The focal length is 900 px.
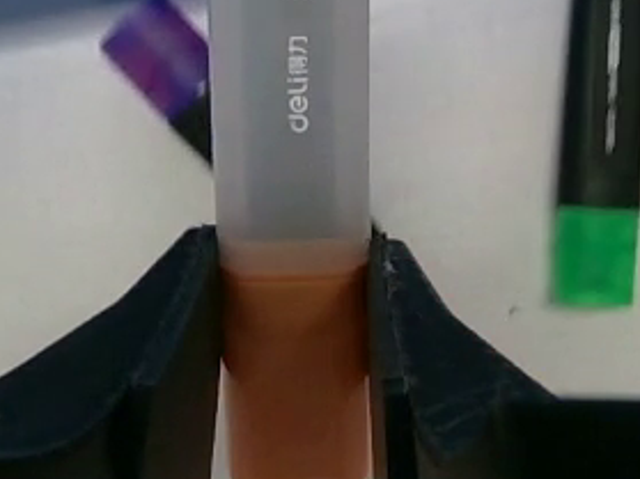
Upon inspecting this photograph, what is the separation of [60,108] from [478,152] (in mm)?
136

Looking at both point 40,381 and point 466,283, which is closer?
point 40,381

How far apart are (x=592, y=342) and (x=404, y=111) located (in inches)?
4.04

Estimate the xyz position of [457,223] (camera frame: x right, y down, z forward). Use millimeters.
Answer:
(46, -6, 300)

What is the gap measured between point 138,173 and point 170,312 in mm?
189

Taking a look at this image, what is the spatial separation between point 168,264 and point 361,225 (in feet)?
0.096

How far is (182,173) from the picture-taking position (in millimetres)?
291

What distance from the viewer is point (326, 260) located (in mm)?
135

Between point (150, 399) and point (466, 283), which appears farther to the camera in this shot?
point (466, 283)

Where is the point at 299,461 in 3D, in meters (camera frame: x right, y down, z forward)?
(-0.003, 0.035, 0.147)

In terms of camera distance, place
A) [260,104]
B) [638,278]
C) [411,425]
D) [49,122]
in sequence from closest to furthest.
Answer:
[411,425], [260,104], [49,122], [638,278]

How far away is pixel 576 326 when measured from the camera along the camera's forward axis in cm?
30.9

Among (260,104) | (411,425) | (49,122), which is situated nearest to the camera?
(411,425)

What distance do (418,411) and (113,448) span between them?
26 millimetres

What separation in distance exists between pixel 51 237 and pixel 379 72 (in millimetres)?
118

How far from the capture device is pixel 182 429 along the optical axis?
0.332 feet

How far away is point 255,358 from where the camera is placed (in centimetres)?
14.1

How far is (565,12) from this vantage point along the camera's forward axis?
0.290 meters

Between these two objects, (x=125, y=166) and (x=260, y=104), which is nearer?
(x=260, y=104)

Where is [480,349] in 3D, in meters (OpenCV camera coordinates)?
(0.017, 0.011, 0.097)

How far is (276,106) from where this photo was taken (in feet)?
0.420

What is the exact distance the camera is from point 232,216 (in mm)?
134

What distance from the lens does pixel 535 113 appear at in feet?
0.969
